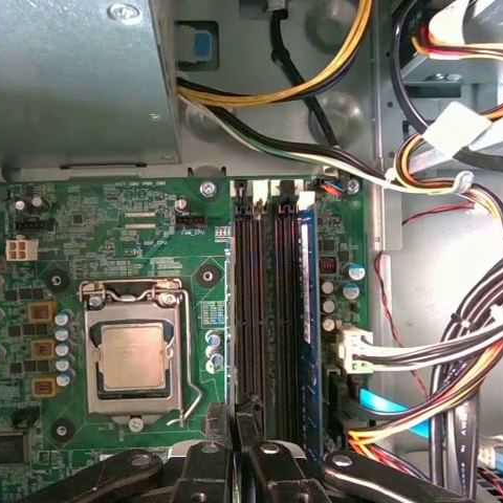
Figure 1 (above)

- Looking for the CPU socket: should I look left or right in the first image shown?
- left
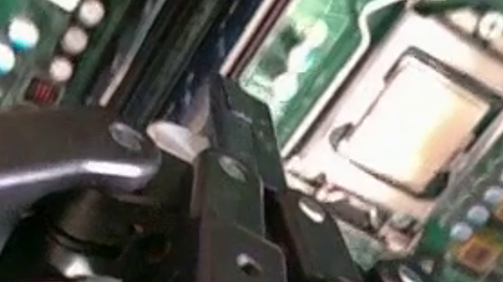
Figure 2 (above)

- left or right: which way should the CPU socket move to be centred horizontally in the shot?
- left
